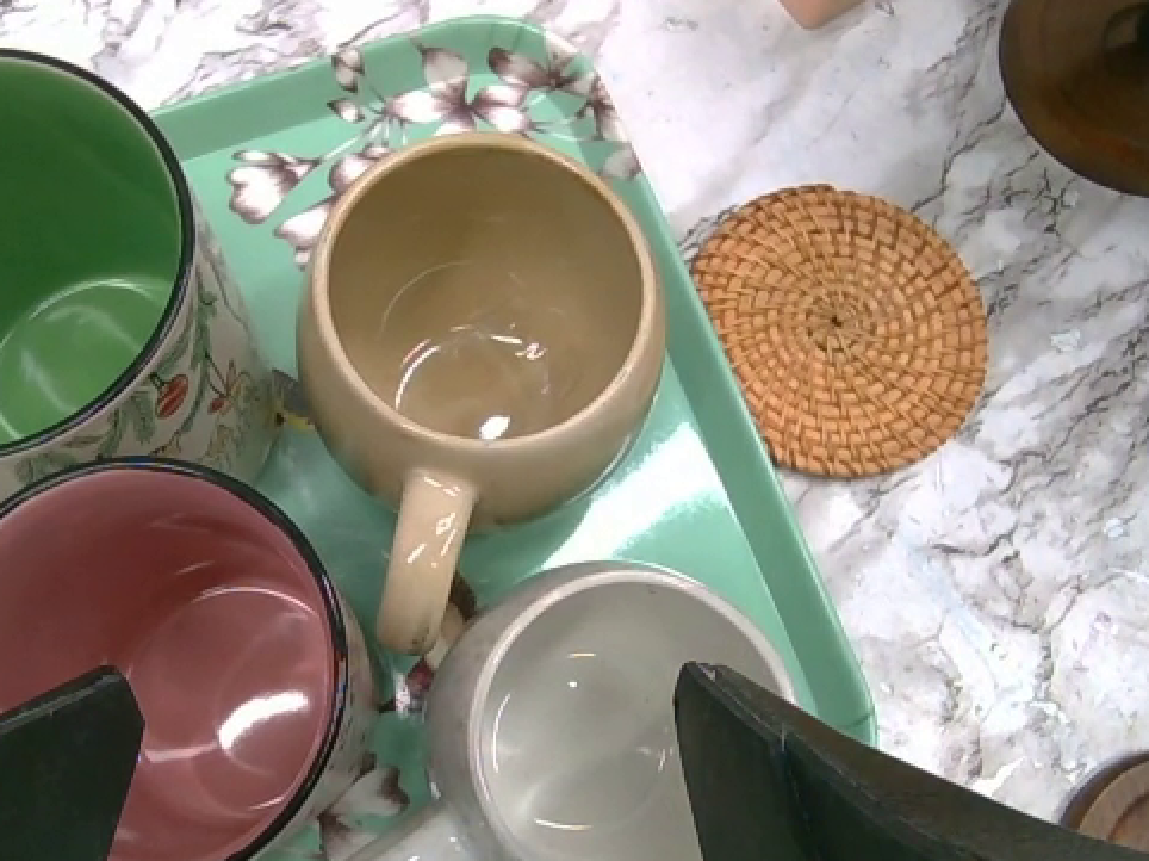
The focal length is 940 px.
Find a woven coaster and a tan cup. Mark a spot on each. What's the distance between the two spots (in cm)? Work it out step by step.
Woven coaster: pixel (847, 308), depth ≈ 32.3 cm
Tan cup: pixel (480, 320), depth ≈ 30.1 cm
Offset across the image ≈ 12.9 cm
Depth offset = 32.3 - 30.1 = 2.2 cm
Total distance = √(offset across the image² + depth offset²) = √(12.9² + 2.2²) = 13.1 cm
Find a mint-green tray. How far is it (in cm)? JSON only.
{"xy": [268, 146], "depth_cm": 33.5}
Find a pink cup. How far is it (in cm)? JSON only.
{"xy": [151, 568], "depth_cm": 25.9}
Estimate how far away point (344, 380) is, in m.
0.223
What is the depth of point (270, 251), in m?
0.327
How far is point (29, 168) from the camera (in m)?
0.244
